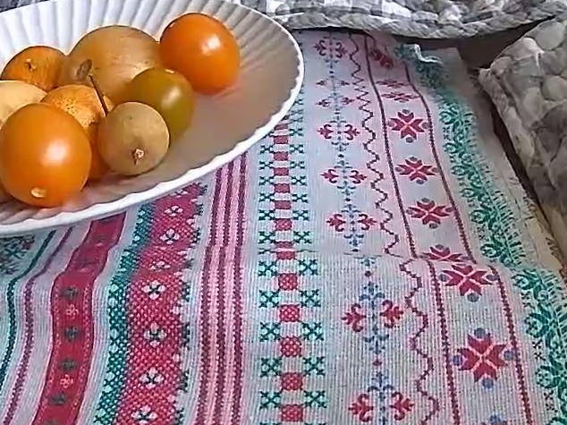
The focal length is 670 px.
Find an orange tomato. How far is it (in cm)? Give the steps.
Pixel: (198, 46)
Edge pixels: (168, 24), (236, 78)
Size in the image = √((236 - 168)² + (78 - 24)²) = 87 px
Actual size ≈ 3.6 cm
Depth = focal length · actual size / size in the image = 670 · 3.6 / 87 = 27.7 cm
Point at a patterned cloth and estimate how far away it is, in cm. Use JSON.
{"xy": [212, 377], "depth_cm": 19.6}
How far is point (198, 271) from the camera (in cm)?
21.4
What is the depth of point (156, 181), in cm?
21.7
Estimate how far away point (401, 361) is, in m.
0.188
